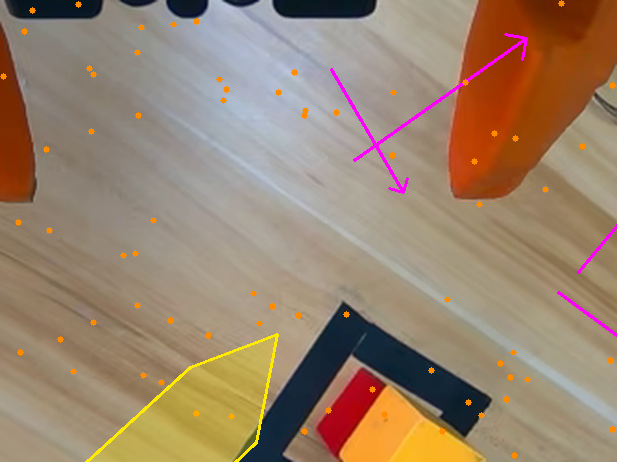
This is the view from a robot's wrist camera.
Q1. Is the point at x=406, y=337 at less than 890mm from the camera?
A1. yes

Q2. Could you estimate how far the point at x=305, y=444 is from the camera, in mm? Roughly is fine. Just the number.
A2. 376

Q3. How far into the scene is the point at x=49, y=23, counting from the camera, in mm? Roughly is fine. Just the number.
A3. 331

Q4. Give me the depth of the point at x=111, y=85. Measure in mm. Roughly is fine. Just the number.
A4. 333

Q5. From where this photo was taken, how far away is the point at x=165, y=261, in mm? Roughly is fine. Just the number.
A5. 348

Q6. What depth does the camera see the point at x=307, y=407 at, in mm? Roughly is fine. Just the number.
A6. 374

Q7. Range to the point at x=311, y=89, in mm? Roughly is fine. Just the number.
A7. 355

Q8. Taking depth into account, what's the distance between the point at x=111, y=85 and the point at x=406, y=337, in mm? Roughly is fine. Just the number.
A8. 195

